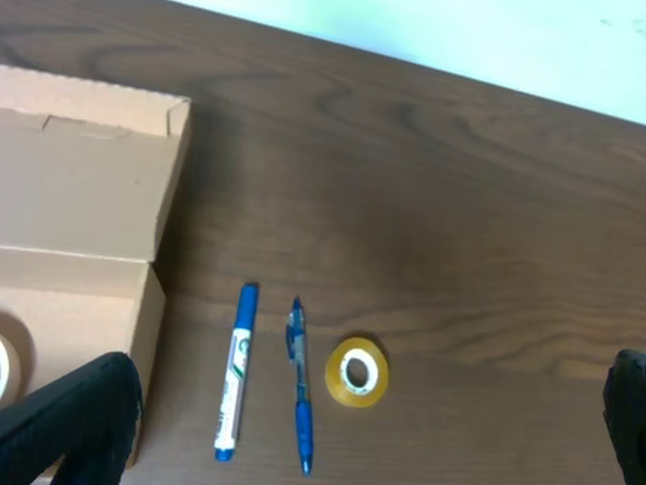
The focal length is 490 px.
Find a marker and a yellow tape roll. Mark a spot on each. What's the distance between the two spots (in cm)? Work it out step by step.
Marker: pixel (234, 375), depth ~ 39.8 cm
Yellow tape roll: pixel (358, 349), depth ~ 43.0 cm
Gap across the image ~ 10.2 cm
Depth gap = 43.0 - 39.8 = 3.2 cm
Total distance = sqrt(gap across the image**2 + depth gap**2) = sqrt(10.2**2 + 3.2**2) = 10.7 cm
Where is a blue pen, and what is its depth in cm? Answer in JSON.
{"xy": [299, 321], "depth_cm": 43.9}
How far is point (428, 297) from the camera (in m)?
0.482
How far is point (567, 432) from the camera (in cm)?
46.3
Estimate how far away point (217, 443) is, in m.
0.377
